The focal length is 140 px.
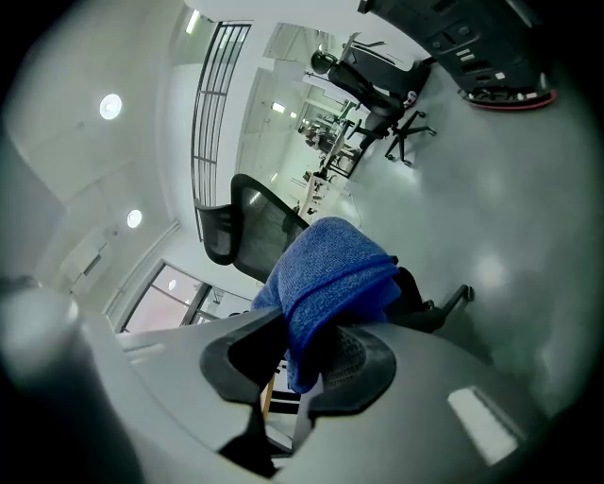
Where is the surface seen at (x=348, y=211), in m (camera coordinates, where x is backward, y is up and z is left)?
(-2.391, 0.419, -0.814)

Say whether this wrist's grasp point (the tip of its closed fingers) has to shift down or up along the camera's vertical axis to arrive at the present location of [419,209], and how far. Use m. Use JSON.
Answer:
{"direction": "up", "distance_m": 0.252}

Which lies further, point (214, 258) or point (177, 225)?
point (177, 225)

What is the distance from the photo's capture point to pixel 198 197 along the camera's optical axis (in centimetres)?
353.8

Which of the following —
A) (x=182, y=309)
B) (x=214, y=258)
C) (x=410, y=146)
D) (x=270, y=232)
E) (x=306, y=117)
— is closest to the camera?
(x=270, y=232)

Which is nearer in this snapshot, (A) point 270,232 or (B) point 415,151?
(A) point 270,232

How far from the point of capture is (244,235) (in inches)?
20.66

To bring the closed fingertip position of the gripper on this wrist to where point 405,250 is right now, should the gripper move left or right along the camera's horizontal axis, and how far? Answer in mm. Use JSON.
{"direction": "right", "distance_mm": 795}

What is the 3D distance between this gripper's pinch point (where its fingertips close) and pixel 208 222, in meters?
0.524

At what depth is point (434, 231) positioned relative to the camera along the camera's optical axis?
730mm

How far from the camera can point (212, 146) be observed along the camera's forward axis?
263.3 cm

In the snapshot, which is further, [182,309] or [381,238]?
[182,309]

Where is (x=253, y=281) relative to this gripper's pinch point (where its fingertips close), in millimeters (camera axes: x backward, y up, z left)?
(-4424, -1488, 1624)

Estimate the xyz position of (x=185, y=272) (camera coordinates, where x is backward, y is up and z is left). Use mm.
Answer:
(-3846, -1229, 3830)

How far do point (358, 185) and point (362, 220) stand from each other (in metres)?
0.864

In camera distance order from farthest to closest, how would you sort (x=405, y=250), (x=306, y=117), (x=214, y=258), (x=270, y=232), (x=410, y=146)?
(x=306, y=117), (x=410, y=146), (x=405, y=250), (x=214, y=258), (x=270, y=232)

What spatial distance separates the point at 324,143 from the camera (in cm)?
274.5

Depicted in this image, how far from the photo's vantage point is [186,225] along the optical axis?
4369 millimetres

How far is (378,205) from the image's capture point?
148.5 cm

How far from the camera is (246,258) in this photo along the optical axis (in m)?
0.624

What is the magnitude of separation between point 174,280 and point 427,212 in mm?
6037

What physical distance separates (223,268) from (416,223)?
16.737 feet

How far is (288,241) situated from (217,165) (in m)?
3.505

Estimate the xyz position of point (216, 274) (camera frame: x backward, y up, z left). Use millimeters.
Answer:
(-4167, -1282, 2786)

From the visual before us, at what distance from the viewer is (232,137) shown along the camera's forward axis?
2429 millimetres

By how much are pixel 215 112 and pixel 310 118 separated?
5.326 m

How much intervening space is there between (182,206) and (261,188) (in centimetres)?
525.0
